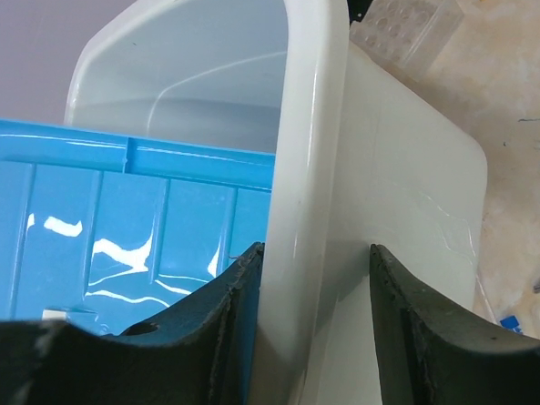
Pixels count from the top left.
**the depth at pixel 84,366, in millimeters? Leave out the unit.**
42

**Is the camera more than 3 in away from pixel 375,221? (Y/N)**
Y

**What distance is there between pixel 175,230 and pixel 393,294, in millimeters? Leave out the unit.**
152

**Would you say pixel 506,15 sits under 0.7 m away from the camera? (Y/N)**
Y

